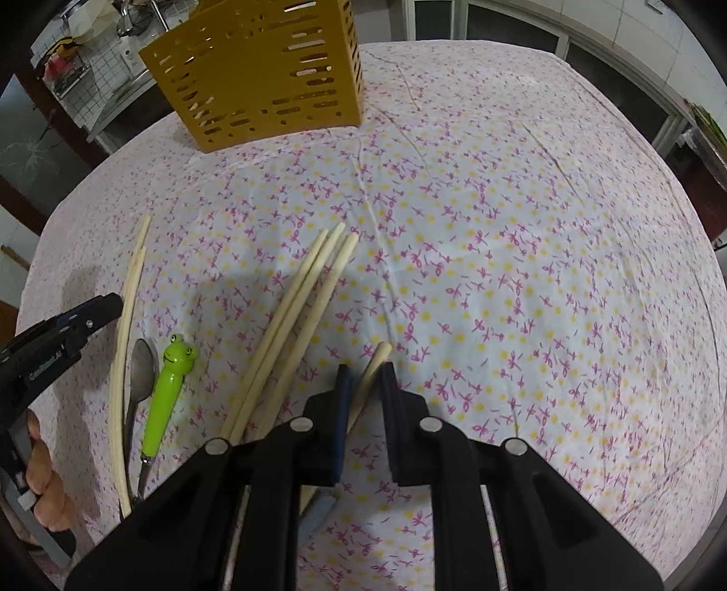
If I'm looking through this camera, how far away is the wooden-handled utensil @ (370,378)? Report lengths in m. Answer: That's 0.124 m.
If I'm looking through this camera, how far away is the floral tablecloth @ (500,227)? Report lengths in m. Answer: That's 0.142 m.
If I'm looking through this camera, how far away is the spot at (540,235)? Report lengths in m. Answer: That's 0.137 m.
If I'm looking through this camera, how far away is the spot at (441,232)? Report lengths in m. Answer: That's 0.145 m.
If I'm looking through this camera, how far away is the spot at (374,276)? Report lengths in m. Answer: That's 0.141 m.
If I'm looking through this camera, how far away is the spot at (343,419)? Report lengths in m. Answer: That's 0.084 m.
